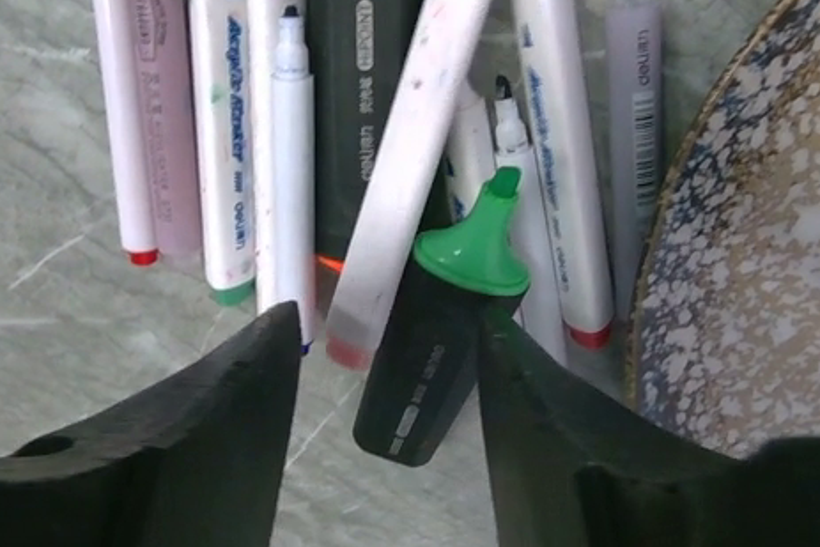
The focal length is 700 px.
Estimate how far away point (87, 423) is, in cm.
8.6
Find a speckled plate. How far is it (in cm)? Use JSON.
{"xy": [799, 291], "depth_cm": 16.4}
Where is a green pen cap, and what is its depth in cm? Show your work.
Position in the image: (470, 255)
Endpoints: (417, 239), (509, 232)
Apparent size = √((509 − 417)² + (239 − 232)²) = 92 px
True size ≈ 1.9 cm
Depth = focal length × true size ÷ apparent size = 700 × 1.9 ÷ 92 = 14.5 cm
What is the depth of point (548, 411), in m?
0.09
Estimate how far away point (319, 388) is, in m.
0.20
